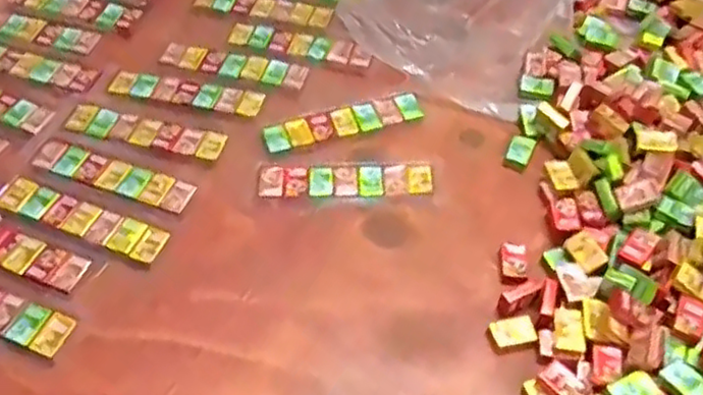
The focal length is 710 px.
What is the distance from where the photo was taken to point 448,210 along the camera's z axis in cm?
48.8

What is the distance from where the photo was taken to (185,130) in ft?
1.710

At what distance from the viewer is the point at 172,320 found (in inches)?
16.93

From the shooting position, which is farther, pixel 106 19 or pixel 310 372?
pixel 106 19

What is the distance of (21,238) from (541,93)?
38.6 cm

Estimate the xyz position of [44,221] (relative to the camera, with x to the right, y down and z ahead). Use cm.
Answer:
(-20.1, 1.6, 46.6)

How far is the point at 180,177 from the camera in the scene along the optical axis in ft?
1.619

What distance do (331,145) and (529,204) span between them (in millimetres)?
145

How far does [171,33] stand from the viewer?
0.594 metres

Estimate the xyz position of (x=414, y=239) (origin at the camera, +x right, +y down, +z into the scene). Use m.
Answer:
(0.041, 0.028, 0.471)

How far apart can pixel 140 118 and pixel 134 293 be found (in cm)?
14.7

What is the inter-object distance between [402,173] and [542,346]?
15.1 cm

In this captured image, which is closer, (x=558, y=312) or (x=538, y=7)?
(x=558, y=312)

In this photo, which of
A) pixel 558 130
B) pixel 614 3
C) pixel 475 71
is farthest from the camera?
pixel 614 3

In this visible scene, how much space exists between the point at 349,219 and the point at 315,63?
0.152 metres

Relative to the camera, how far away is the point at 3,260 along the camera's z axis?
448 mm

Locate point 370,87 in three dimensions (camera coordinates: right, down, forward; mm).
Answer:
(15, -89, 571)

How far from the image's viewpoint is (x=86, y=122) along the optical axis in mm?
520

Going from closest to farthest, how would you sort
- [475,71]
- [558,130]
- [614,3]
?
[558,130] < [475,71] < [614,3]

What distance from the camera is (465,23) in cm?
60.7

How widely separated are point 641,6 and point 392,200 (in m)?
0.306

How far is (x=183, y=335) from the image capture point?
424 millimetres

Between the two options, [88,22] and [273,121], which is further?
[88,22]
